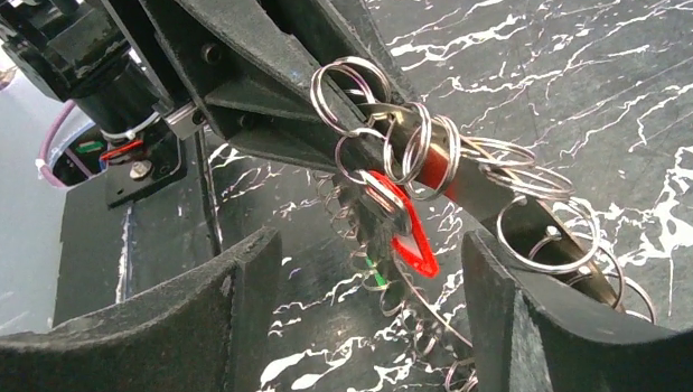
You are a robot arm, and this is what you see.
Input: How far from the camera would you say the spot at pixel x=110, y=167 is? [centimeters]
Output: I'd estimate 45 centimeters.
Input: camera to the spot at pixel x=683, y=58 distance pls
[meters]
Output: About 0.29 meters.
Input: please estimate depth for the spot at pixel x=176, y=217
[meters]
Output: Roughly 0.38 meters from the viewpoint.
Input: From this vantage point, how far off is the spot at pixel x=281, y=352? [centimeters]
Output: Around 27 centimeters.
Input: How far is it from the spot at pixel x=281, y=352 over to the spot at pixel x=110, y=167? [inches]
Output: Close to 11 inches.
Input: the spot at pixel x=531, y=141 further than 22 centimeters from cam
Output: Yep.
